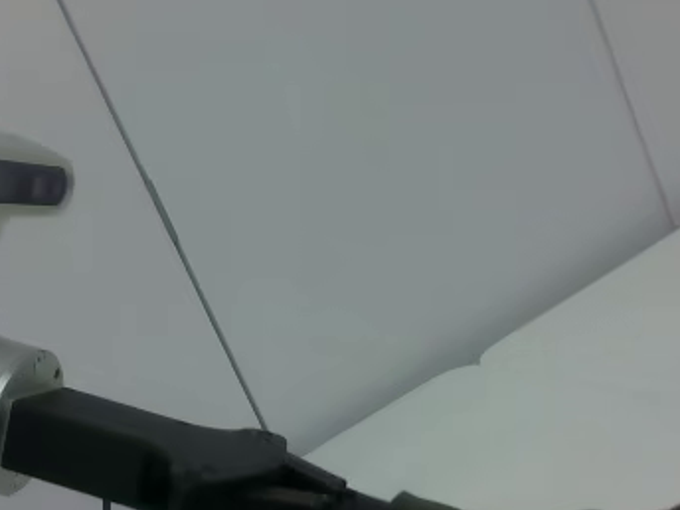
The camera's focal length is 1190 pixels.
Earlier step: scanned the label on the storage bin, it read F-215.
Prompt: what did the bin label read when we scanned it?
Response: The bin label read F-215.

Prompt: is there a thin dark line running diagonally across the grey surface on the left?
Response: Yes, a thin dark line runs diagonally down toward the black part.

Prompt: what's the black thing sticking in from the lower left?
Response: Likely the robot's gripper

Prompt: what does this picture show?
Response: A tilted close view of plain grey panels with thin seams, a pale white surface at lower right, and black and silver robot parts along the left and bottom.

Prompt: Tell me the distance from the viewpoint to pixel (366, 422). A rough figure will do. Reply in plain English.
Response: The camera depth at pixel (366, 422) is 871 millimetres.

